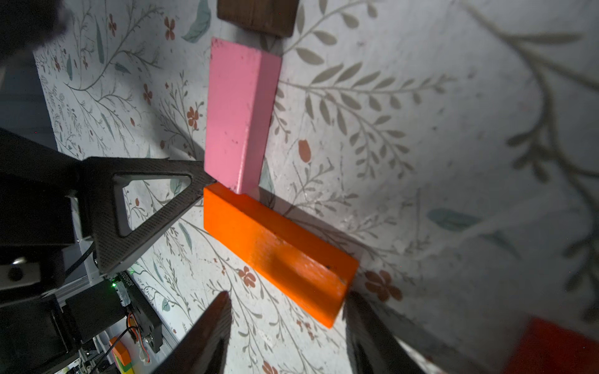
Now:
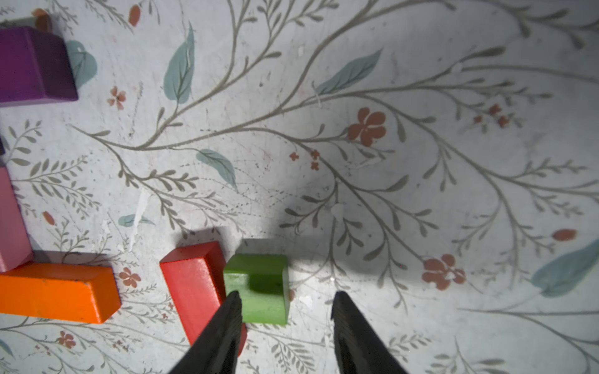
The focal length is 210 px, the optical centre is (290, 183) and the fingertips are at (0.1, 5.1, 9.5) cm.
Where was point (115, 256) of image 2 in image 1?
[380, 249]
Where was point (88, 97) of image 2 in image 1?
out of view
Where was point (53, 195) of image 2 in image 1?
[332, 123]
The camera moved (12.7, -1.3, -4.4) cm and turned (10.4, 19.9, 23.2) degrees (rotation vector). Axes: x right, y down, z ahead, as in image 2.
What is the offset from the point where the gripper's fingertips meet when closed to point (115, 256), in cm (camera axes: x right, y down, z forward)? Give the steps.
In image 1: (380, 249)
Lens distortion: small
Without the rotation = (380, 249) rotated by (-10.4, -19.9, -23.2) degrees = (331, 258)
Parallax in x = 331 - 115 = 216 px
Pixels from centre = 331 - 290 = 41 px
Depth = (focal length × move right - pixels from centre × move ahead) / parallax = (210 × 12.7 - 41 × (-4.4)) / 216 = (2667 - (-180.4)) / 216 = 2847.4 / 216 = 13.2 cm
Right of the camera ≈ -11.0 cm
Down from the camera ≈ 4.3 cm
Offset = (right, down, depth) - fingertips = (-11.0, 4.3, 13.2) - (0.1, 5.1, 9.5) = (-11.1, -0.8, 3.7) cm
Between the fingers? no
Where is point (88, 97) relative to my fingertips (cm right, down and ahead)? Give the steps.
In image 1: out of view, so can't triangulate
Depth by eye ≈ 11.1 cm
Right of the camera ≈ -10.7 cm
Down from the camera ≈ -4.2 cm
Offset = (right, down, depth) - fingertips = (-10.7, -4.2, 11.1) - (0.1, 5.1, 9.5) = (-10.8, -9.3, 1.6) cm
Between the fingers? no
